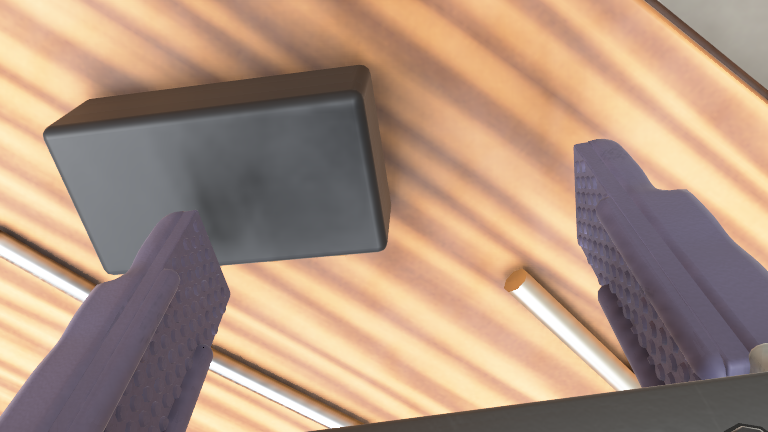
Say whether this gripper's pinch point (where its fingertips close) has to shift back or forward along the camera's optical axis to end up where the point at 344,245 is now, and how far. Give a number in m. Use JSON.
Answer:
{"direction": "forward", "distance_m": 0.019}

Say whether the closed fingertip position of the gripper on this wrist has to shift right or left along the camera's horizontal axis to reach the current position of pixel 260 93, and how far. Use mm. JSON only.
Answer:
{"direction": "left", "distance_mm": 35}

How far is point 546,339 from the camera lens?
22.2 cm

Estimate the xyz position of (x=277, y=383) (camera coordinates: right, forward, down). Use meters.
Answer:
(-0.043, 0.238, 0.068)

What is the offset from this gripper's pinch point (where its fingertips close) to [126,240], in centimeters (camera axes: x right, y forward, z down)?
(-7.8, 2.3, 0.5)

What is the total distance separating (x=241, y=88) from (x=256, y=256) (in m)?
0.05

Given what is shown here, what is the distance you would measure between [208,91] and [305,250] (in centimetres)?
5.4

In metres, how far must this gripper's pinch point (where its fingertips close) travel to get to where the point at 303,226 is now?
0.03

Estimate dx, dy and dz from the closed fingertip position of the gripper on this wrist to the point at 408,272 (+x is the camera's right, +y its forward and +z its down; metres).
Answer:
(0.007, 0.057, 0.018)

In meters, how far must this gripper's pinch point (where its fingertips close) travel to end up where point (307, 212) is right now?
0.03

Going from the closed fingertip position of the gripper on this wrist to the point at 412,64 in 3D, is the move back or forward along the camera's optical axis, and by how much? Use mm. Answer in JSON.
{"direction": "forward", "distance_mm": 19}

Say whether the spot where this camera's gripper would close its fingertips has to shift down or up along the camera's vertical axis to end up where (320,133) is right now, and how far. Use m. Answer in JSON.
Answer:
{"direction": "up", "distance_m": 0.024}

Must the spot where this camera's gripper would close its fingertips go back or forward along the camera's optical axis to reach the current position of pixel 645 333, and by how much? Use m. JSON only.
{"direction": "back", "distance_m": 0.044}

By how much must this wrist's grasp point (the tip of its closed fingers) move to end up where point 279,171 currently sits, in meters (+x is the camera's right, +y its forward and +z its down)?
(-0.030, 0.008, -0.014)

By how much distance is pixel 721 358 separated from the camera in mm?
79

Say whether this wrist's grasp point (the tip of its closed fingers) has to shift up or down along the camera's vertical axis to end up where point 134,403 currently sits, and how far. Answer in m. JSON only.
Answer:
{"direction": "down", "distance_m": 0.032}

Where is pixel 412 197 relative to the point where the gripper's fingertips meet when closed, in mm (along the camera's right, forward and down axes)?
(8, 41, -8)

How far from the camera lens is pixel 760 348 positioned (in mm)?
76

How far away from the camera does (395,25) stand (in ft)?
0.55

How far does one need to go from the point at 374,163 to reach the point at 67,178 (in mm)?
87
